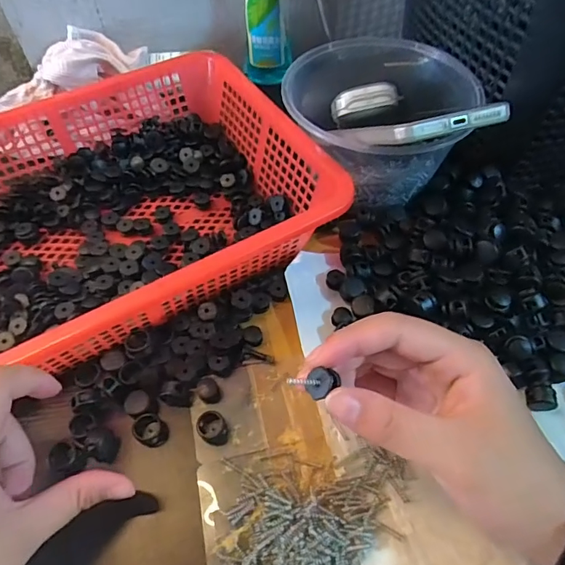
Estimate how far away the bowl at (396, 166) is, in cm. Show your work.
Edge pixels: (300, 55), (410, 199)
Physical size ≈ 14.4 cm
Size in the image = √((410 - 300)² + (199 - 55)²) = 181 px
Focal length ≈ 450 px
Distance from the camera = focal length × physical size / size in the image = 450 × 14.4 / 181 = 35.8 cm
